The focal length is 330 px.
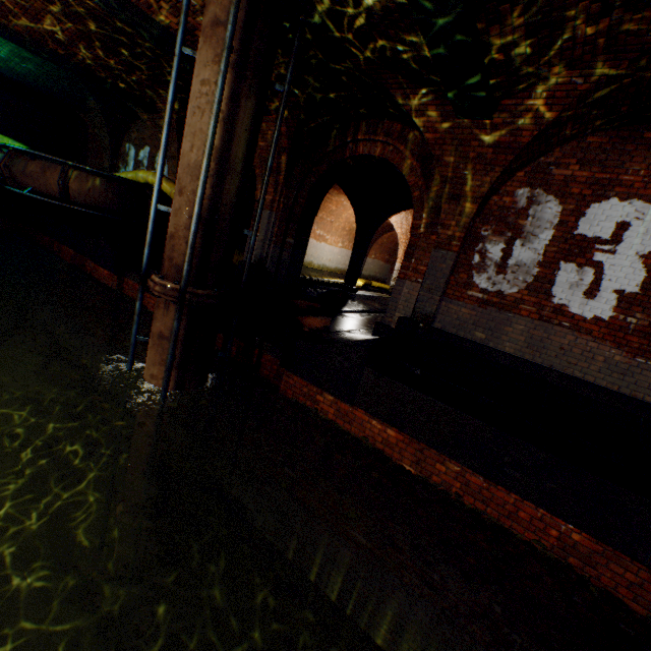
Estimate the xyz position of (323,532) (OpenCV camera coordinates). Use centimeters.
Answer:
(-3, 375, 589)

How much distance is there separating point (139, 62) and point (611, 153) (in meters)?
10.3

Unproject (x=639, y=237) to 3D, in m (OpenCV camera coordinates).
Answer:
(4.95, -1.39, 5.14)

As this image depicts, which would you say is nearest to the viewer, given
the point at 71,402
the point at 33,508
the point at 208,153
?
the point at 208,153

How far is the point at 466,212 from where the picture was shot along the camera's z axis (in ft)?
20.5

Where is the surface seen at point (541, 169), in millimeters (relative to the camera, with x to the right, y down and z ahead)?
(3855, -2784, 5805)

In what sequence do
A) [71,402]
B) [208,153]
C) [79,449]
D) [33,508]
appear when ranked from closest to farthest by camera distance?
1. [208,153]
2. [33,508]
3. [79,449]
4. [71,402]

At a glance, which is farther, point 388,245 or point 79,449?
point 388,245

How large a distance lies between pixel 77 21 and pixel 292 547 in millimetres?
11704

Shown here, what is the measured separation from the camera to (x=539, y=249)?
5.86 m

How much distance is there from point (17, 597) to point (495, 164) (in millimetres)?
11006

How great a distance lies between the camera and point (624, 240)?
523 cm

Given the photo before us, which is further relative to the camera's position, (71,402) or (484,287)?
(71,402)

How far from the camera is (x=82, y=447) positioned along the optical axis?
8.50m

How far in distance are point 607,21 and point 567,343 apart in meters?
4.35

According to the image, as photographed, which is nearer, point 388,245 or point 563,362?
point 563,362

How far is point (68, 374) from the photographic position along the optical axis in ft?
35.8

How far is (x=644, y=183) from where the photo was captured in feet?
16.7

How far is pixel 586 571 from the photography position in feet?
12.6

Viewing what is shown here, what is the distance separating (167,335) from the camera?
16.5 ft

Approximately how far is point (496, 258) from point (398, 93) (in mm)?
3487

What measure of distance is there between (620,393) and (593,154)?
13.0 feet

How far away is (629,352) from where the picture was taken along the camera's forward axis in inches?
206
